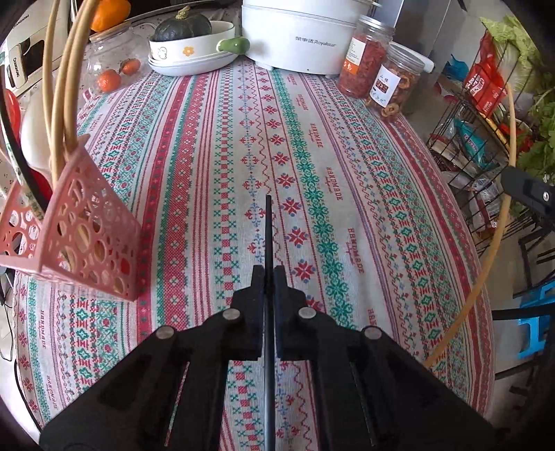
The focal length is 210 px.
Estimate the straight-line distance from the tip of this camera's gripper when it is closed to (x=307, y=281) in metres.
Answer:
0.04

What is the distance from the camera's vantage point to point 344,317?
139 millimetres

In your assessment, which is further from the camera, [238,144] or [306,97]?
[306,97]

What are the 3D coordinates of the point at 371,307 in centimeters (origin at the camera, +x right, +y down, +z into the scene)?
(8.1, 7.0, 14.3)

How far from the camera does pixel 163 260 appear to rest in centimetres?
14.8

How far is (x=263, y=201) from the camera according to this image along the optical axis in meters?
0.18

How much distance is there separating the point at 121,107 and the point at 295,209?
11.59 inches

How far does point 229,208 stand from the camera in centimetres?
17.5

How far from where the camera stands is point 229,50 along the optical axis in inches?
9.28

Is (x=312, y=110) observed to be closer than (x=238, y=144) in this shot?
No

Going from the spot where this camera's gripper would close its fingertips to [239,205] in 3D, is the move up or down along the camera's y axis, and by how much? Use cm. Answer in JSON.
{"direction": "up", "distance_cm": 4.6}

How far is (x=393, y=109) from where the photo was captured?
9.91 inches

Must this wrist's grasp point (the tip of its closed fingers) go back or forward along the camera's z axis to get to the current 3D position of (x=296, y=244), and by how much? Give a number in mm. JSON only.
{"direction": "forward", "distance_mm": 34}

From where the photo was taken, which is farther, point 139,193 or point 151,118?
point 151,118

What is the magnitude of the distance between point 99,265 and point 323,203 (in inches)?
7.04

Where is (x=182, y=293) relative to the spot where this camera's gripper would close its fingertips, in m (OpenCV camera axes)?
(-0.061, 0.019, 0.008)

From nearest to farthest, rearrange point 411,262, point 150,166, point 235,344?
point 235,344 → point 411,262 → point 150,166

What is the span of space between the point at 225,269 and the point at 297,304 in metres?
0.08

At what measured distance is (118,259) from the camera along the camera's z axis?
0.12 m

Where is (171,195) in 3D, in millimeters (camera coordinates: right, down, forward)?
(-86, -21, 176)

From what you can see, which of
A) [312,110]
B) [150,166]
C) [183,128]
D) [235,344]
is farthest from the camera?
[312,110]

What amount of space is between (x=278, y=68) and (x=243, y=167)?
0.25 metres

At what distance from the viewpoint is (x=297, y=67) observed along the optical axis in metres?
0.28

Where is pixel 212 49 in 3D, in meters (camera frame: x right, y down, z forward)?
(-0.083, -0.255, 0.239)

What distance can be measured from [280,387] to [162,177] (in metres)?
0.20

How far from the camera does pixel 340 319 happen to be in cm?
13.8
